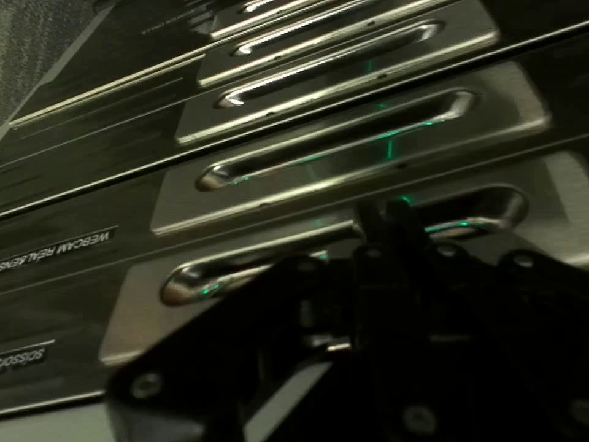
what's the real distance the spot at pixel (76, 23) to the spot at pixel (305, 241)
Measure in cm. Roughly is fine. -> 96 centimeters.
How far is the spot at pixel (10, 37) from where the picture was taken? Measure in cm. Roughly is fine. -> 97 centimeters.
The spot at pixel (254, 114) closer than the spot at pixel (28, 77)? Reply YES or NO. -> YES.
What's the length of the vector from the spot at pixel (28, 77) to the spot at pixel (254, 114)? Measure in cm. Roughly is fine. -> 96 centimeters.
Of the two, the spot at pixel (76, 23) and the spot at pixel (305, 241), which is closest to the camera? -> The spot at pixel (305, 241).
